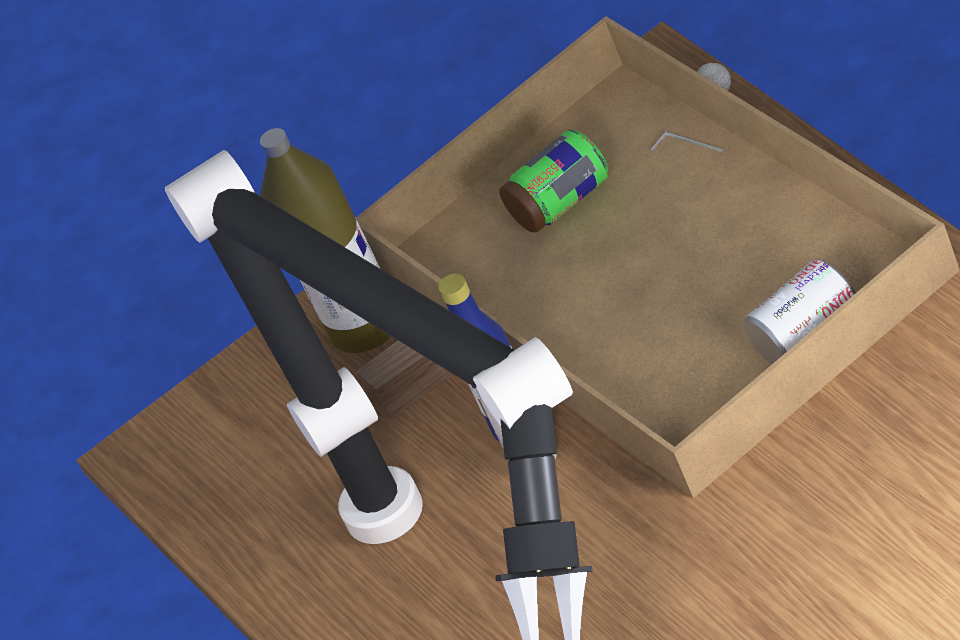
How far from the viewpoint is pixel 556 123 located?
15.887 feet

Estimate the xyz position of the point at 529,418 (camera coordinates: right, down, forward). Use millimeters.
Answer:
(49, 97, 3993)

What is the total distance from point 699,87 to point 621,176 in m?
0.138

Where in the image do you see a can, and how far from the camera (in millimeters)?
(796, 309), 4411 millimeters

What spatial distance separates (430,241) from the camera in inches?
187.88

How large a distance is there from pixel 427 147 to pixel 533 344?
7.573ft

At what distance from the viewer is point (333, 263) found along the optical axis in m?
4.114

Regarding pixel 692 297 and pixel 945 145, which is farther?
pixel 945 145

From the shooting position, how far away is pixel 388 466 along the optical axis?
4.498 meters

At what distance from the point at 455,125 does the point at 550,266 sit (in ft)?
5.415

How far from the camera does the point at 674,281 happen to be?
4.599 m

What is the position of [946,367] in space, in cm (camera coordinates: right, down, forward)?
(50.2, 5.1, 438.3)

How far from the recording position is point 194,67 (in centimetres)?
660.6

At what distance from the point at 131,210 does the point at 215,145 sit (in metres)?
0.172

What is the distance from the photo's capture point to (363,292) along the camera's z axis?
13.424 ft

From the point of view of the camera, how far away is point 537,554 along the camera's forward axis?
13.038 feet

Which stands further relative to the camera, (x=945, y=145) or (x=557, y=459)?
(x=945, y=145)

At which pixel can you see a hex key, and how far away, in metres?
(685, 139), 4.748 metres

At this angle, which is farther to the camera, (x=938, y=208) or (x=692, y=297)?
(x=938, y=208)
